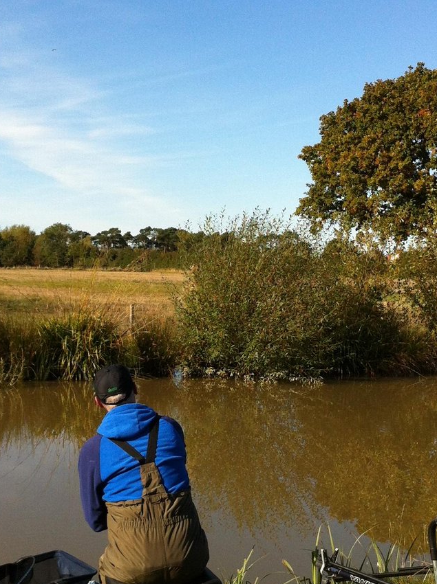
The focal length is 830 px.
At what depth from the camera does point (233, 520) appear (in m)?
6.96

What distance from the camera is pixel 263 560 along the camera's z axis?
231 inches

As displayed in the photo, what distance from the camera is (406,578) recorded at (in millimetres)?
4985

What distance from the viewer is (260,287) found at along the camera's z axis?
14.8 meters

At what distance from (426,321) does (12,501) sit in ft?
37.7

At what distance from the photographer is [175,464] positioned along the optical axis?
3.60 meters

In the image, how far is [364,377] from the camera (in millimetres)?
16087

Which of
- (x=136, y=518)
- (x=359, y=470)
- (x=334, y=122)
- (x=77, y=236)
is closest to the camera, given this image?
(x=136, y=518)

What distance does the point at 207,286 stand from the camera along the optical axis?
14915 mm

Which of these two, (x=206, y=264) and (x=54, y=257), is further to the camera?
(x=54, y=257)

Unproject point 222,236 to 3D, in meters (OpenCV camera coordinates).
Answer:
(0.08, -1.03, 15.44)

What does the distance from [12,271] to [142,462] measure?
46915mm

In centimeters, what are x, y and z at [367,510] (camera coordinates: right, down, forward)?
(131, 193, 729)

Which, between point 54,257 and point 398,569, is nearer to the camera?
point 398,569

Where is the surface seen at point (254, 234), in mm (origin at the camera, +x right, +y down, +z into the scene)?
(658, -1054, 15292)

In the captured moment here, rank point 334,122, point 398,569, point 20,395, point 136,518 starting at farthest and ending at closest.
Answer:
1. point 334,122
2. point 20,395
3. point 398,569
4. point 136,518

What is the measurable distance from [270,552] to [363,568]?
0.74 metres

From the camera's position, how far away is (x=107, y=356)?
47.6ft

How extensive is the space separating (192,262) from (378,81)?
16.1 meters

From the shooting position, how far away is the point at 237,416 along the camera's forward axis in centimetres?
1185

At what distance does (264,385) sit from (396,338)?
342cm

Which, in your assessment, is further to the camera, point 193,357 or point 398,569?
point 193,357

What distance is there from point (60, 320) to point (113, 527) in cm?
1107
